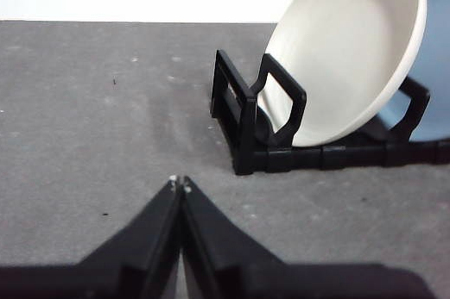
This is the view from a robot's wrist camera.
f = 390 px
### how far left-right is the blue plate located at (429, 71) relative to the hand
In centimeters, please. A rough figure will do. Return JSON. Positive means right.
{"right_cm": 26}

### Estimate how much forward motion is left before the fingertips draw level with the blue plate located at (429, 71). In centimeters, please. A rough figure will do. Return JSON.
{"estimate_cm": 29}

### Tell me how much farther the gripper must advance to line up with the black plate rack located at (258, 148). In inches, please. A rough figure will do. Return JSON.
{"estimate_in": 8}

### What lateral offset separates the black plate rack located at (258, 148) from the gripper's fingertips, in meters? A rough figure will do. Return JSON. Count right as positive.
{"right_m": 0.07}

